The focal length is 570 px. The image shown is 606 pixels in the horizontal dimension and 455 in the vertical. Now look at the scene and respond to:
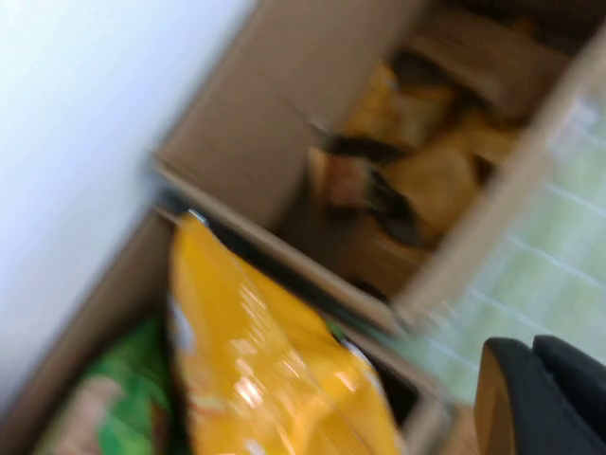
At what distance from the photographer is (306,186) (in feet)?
1.66

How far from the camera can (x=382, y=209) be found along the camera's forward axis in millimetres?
472

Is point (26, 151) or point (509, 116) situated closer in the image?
point (26, 151)

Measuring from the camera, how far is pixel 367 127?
0.50 m

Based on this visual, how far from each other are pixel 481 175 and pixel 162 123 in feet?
0.81

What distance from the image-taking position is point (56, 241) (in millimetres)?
337

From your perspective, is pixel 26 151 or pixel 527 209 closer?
pixel 26 151

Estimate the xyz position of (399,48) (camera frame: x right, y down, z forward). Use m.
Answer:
(0.089, -0.168, 0.518)

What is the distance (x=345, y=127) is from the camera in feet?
1.67

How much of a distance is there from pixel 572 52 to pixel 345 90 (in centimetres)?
18.8

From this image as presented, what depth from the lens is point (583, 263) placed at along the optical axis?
43.2cm

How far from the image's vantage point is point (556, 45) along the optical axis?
1.584 ft

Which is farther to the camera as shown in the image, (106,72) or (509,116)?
(509,116)

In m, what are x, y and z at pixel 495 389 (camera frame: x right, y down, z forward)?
(0.033, 0.026, 0.099)

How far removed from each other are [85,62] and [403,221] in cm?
26.8

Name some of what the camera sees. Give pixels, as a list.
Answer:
- yellow bag (275, 360)

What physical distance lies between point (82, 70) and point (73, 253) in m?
0.12

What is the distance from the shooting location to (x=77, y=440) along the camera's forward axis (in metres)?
0.31
